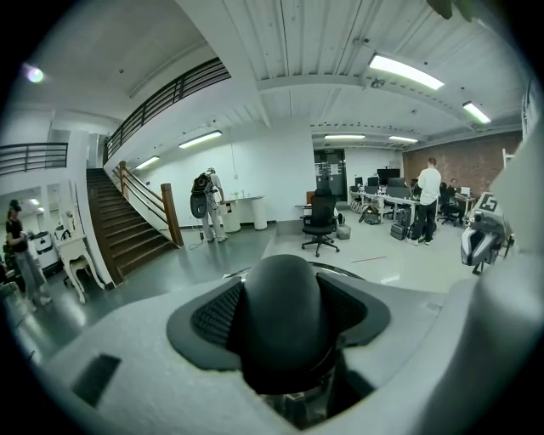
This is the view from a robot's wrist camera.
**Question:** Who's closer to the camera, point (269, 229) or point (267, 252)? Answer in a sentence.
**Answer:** Point (267, 252) is nearer.

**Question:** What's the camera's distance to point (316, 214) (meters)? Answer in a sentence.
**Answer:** I'd say 2.43 metres.

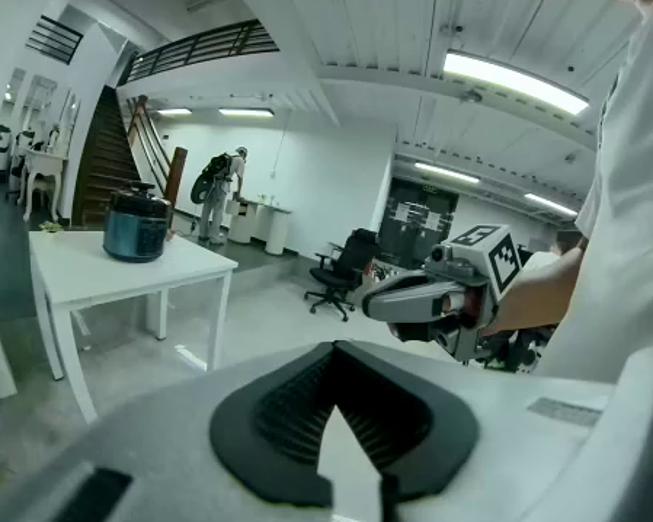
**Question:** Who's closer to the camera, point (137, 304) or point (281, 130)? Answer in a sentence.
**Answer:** Point (137, 304) is nearer.

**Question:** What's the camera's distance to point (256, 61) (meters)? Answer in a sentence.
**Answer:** I'd say 2.30 metres.

